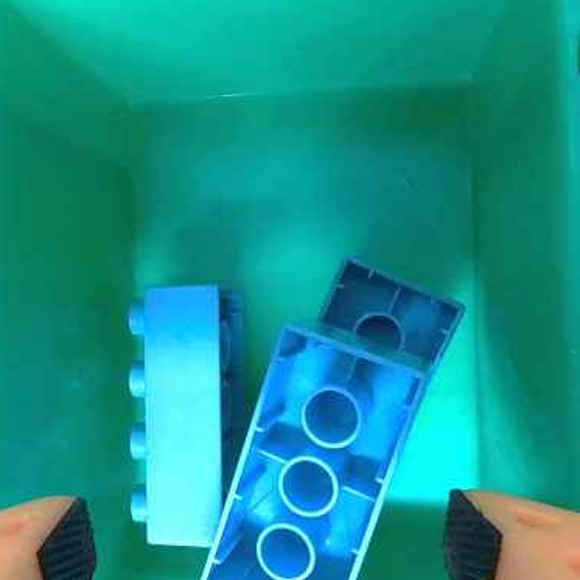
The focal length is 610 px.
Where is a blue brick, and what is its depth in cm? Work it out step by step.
Position in the image: (338, 403)
Edge pixels: (243, 458), (380, 507)
Size in the image = sqrt((380 - 243)^2 + (507 - 458)^2) = 145 px
Physical size ≈ 3.0 cm
Distance = focal length * physical size / size in the image = 610 * 3.0 / 145 = 12.6 cm
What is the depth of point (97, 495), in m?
0.153
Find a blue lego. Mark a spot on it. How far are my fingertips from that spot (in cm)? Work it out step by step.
Where the fingertips would meet: pixel (268, 521), depth ≈ 9.3 cm
Blue lego: pixel (188, 325), depth ≈ 14.8 cm
Ahead = object depth - fingertip depth = 14.8 - 9.3 = 5.5 cm
Right of the fingertips ≈ -1.9 cm
Down from the fingertips ≈ -2.7 cm
Straight-line distance = sqrt(ahead^2 + right^2 + down^2) = sqrt(5.5^2 + (-1.9)^2 + (-2.7)^2) = 6.4 cm
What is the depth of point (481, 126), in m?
0.155
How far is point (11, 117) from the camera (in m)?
0.120
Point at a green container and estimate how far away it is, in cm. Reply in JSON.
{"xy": [227, 103], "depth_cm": 18.0}
